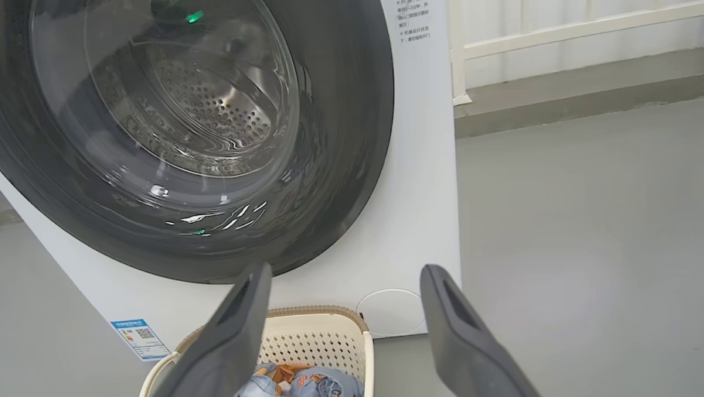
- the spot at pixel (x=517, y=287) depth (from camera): 0.64 m
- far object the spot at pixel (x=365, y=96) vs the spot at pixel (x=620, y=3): the spot at pixel (x=620, y=3)
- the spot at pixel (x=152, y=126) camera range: 0.46 m
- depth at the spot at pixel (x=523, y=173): 0.92 m
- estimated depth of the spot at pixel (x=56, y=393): 0.63 m
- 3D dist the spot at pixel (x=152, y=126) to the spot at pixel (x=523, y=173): 0.81 m
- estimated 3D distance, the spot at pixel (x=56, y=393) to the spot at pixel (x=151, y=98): 0.58 m
